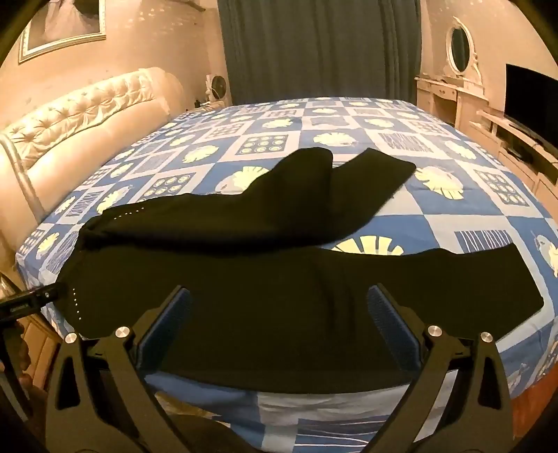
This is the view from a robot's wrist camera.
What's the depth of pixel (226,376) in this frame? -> ~16.3 cm
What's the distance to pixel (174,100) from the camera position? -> ~143.7 cm
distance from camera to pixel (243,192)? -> ~37.6 cm
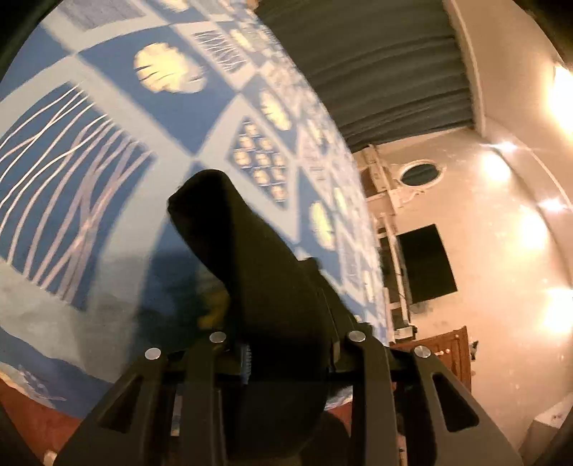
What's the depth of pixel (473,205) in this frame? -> ~203.2 cm
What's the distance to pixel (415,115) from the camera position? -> ~251.6 cm
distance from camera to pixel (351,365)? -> ~6.8 cm
